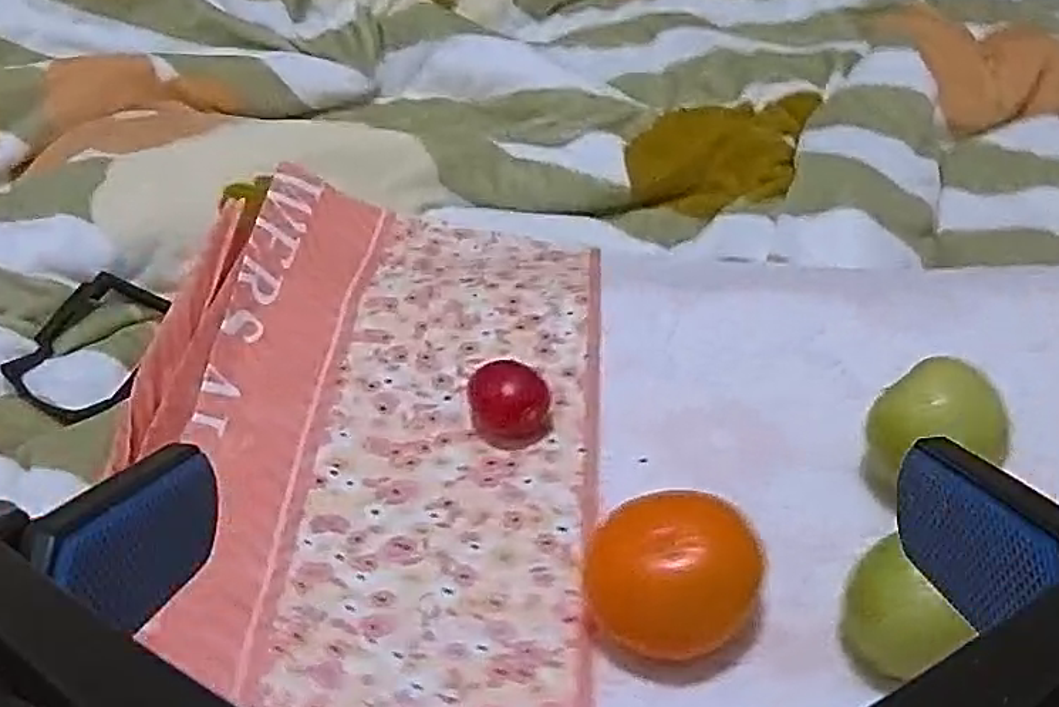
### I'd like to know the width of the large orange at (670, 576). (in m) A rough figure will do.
In reality, the large orange at (670, 576) is 0.06 metres wide.

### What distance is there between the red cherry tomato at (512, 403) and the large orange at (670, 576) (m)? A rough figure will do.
The actual distance between the red cherry tomato at (512, 403) and the large orange at (670, 576) is close to 0.11 metres.

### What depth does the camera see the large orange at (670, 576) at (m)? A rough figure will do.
From where the picture was taken, the large orange at (670, 576) is about 0.31 metres away.

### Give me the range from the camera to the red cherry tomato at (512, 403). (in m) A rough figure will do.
Measured from the camera, the red cherry tomato at (512, 403) is 0.40 metres away.

